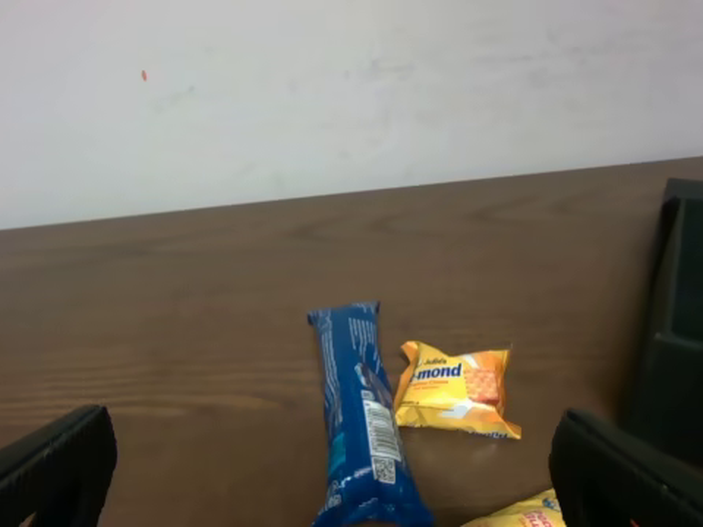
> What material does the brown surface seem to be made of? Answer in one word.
Wood
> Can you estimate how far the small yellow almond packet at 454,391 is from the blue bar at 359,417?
0.063 m.
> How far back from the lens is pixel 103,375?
0.353 m.
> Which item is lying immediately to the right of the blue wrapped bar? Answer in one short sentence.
A small yellow packet is lying to the right of the blue wrapped bar.
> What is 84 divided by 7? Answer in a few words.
It is 12.
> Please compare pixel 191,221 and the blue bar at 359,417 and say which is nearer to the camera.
The blue bar at 359,417.
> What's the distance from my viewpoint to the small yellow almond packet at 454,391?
0.280 m.
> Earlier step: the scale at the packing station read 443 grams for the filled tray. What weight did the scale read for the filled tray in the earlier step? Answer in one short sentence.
The scale read 443 grams for the filled tray.
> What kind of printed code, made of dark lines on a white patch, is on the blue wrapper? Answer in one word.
Barcode
